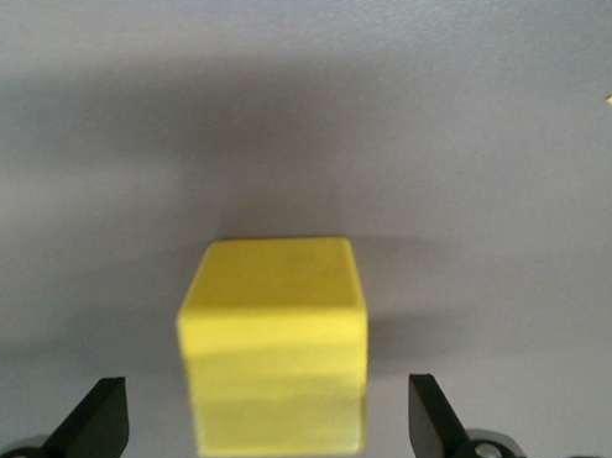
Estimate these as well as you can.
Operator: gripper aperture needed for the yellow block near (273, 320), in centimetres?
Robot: ~4.8 cm
